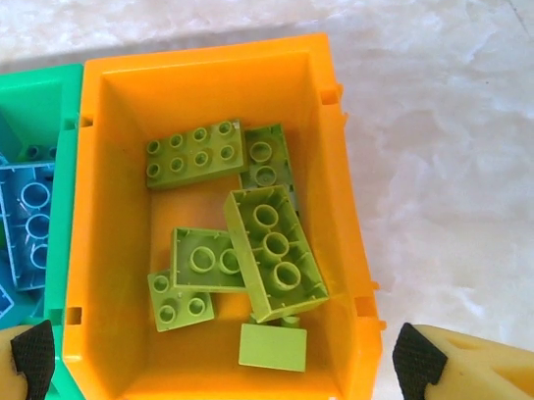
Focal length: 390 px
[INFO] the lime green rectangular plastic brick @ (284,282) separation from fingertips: 97 mm.
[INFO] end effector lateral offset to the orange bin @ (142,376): Left by 41 mm.
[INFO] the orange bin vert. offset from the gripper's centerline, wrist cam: Down by 98 mm.
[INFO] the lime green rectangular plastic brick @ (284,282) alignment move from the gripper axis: Right by 30 mm / down by 44 mm.
